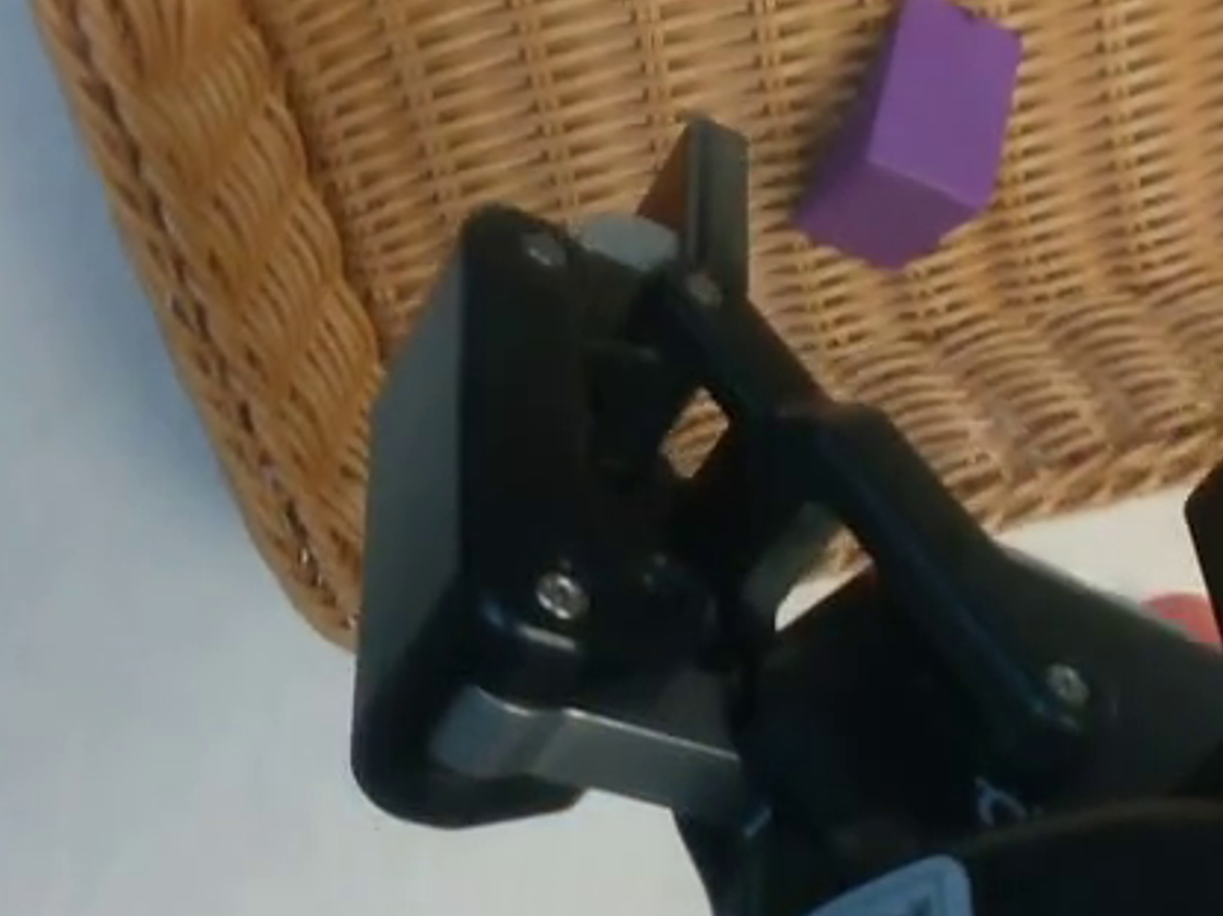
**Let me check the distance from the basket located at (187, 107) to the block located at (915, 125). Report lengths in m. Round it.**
0.15 m

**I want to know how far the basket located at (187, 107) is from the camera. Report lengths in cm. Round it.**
36 cm

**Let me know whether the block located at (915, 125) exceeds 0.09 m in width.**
No

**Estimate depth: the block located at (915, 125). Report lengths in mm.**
391 mm

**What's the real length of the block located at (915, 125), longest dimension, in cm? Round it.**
6 cm

